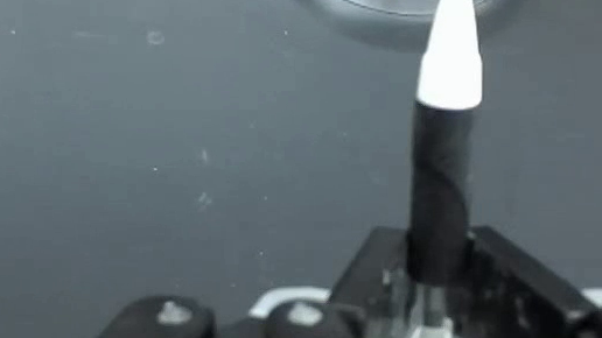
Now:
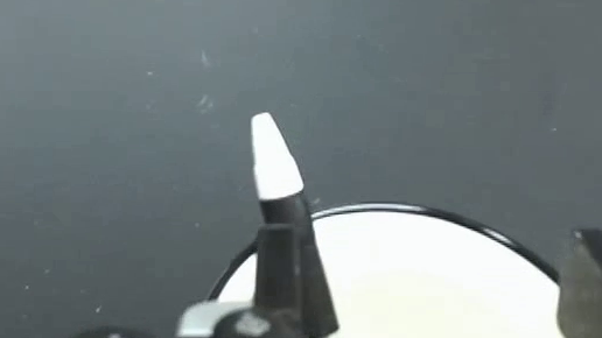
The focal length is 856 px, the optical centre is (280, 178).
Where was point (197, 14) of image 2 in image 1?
[199, 109]
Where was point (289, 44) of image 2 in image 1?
[281, 141]
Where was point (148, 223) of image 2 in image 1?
hidden
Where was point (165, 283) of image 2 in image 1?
out of view
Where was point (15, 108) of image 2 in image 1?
[34, 204]
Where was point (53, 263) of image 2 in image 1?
out of view
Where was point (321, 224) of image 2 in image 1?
out of view
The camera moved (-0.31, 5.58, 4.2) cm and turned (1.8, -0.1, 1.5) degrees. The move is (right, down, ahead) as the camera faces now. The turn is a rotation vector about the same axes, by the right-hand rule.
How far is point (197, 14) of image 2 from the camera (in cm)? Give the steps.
Same point in image 1: (199, 109)
Lens distortion: small
Corrected for the turn = (199, 109) rotated by (-1.8, 0.1, -1.5) degrees = (199, 138)
Disparity in y = 138 − 14 = 124 px
Pixels from centre = 138 − 178 = -40 px
Depth = (focal length × move down − pixels from centre × move ahead) / disparity = (856 × 5.58 − (-40) × 4.2) / 124 = (4776.48 − (-168)) / 124 = 4944.48 / 124 = 39.9 cm
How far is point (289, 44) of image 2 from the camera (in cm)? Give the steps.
Same point in image 1: (281, 141)
Lens distortion: small
Corrected for the turn = (281, 141) rotated by (-1.8, 0.1, -1.5) degrees = (282, 168)
Disparity in y = 168 − 44 = 124 px
Pixels from centre = 168 − 178 = -10 px
Depth = (focal length × move down − pixels from centre × move ahead) / disparity = (856 × 5.58 − (-10) × 4.2) / 124 = (4776.48 − (-42)) / 124 = 4818.48 / 124 = 38.9 cm
